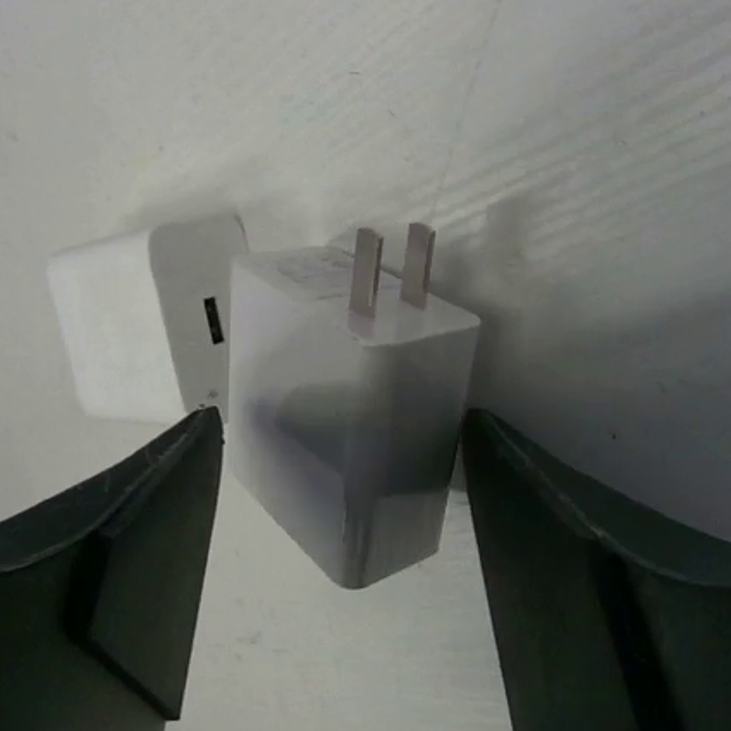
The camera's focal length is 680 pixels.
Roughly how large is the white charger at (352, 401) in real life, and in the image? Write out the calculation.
Real size ≈ 6.9 cm
Edges: (348, 587), (356, 240)
Size in pixels = sqrt((356 - 348)^2 + (587 - 240)^2) = 347 px
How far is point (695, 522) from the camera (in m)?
0.125
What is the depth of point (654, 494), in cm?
12.9
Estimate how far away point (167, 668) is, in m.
0.106
